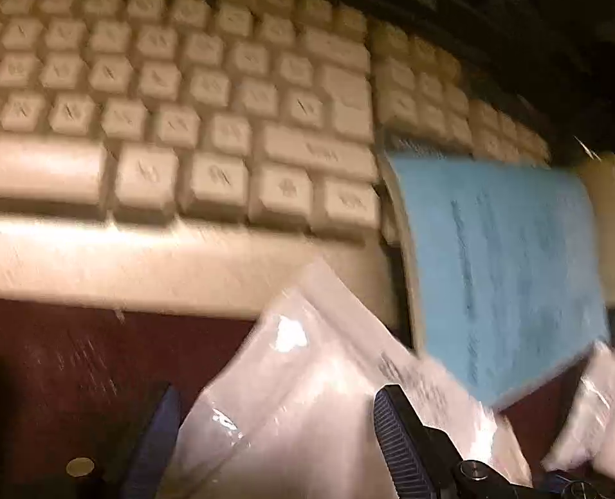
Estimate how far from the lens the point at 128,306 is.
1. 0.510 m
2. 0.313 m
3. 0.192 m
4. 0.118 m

4

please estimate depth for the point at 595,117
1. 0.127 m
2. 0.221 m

2

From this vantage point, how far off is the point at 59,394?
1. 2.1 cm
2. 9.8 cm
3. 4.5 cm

2

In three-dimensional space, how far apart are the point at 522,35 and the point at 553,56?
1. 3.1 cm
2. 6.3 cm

1

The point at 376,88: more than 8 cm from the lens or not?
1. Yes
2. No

1

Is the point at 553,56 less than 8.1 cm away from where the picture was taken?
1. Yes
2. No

2

